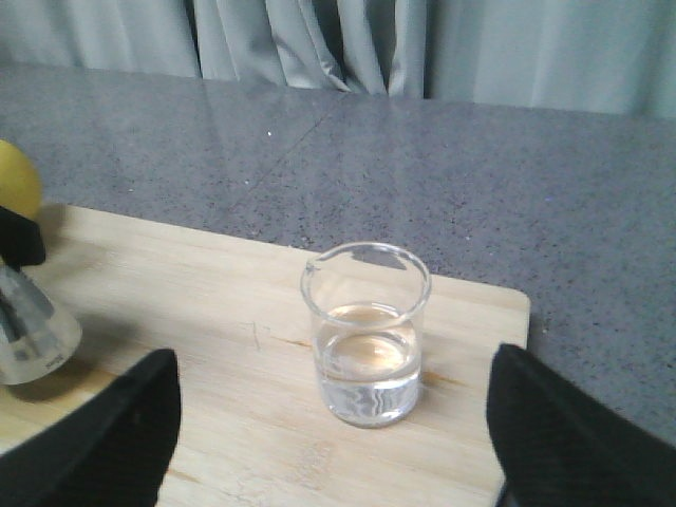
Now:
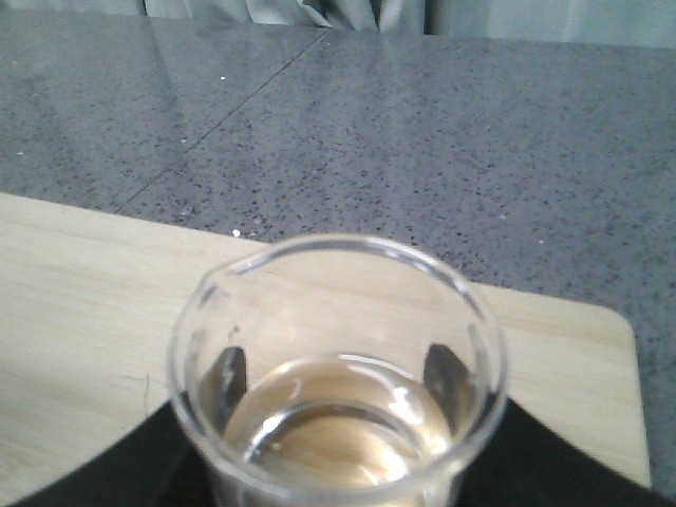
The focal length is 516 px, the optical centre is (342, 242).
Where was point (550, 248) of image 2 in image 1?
[496, 258]
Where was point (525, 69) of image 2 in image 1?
[498, 129]
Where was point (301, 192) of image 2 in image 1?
[332, 220]
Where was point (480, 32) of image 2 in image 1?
[467, 96]
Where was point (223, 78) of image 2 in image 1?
[269, 134]
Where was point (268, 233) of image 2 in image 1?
[312, 247]
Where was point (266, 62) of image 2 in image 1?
[301, 121]
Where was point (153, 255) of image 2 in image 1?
[245, 258]
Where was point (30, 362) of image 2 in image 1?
[185, 315]
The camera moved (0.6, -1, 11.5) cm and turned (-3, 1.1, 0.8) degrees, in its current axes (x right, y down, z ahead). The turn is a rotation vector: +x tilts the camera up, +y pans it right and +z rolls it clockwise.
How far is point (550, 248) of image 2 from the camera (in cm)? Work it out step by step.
Match in image 1: (496, 258)
Lens distortion: small
With the camera's turn undone = (496, 258) rotated by (3, -1.1, -0.8) degrees = (485, 229)
Disparity in x = 485 - 550 = -65 px
Pixels from centre = 485 - 342 = 143 px
Depth = (focal length * move right - pixels from centre * move ahead) / disparity = (516 * 0.6 - 143 * 11.5) / (-65) = (309.6 - 1644.5) / (-65) = -1334.9 / (-65) = 20.5 cm
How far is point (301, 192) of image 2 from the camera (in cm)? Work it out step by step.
Match in image 1: (332, 220)
Lens distortion: small
With the camera's turn undone = (332, 220) rotated by (3, -1.1, -0.8) degrees = (322, 193)
Disparity in x = 322 - 301 = 21 px
Pixels from centre = 322 - 342 = -20 px
Depth = (focal length * move right - pixels from centre * move ahead) / disparity = (516 * 0.6 - (-20) * 11.5) / 21 = (309.6 - (-230)) / 21 = 539.6 / 21 = 25.7 cm
